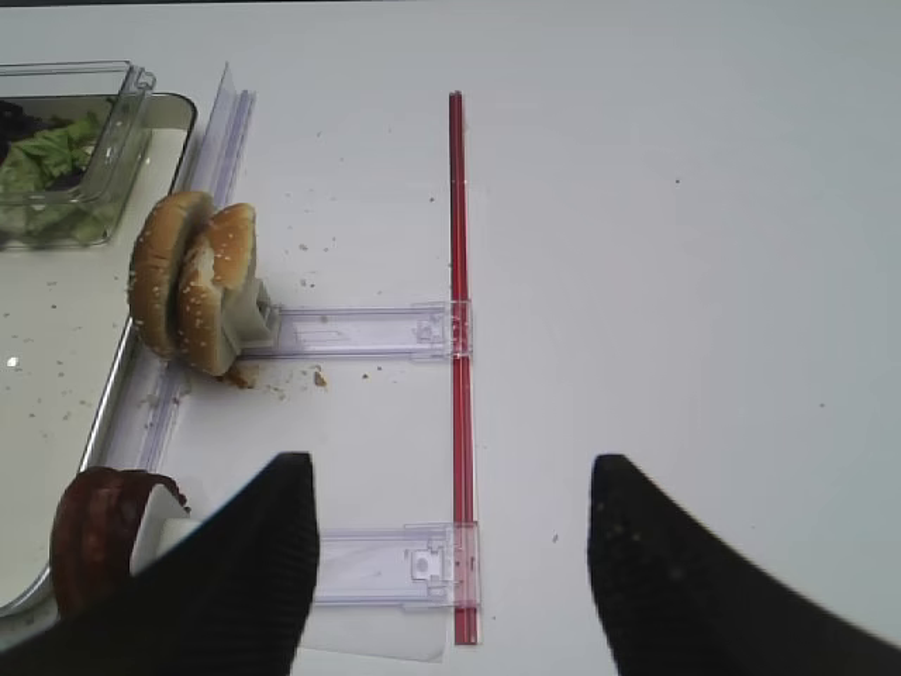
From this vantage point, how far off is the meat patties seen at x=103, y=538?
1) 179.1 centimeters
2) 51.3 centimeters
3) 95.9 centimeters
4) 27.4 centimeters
4
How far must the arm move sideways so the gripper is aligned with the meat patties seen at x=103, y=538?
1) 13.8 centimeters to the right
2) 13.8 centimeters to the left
2
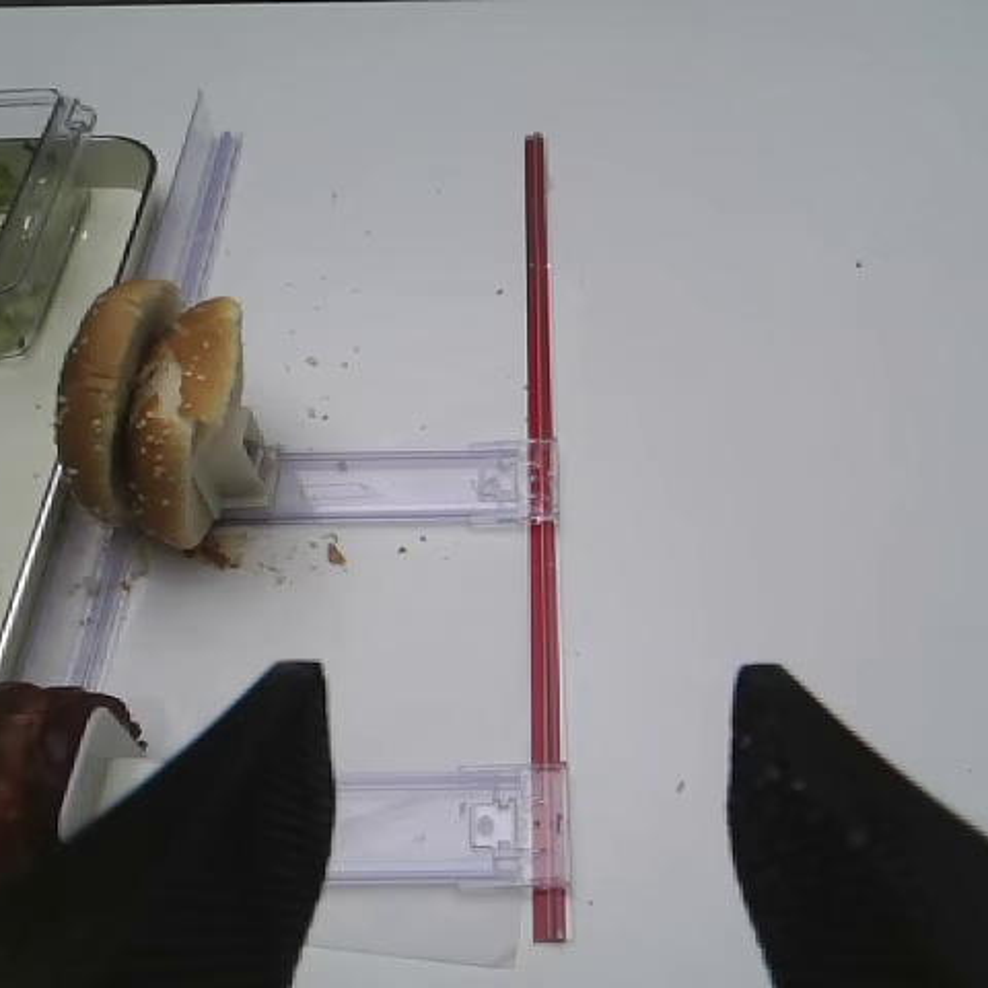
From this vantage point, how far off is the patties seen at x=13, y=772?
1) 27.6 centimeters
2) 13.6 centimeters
1
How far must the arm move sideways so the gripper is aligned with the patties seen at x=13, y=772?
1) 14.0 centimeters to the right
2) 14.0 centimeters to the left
2
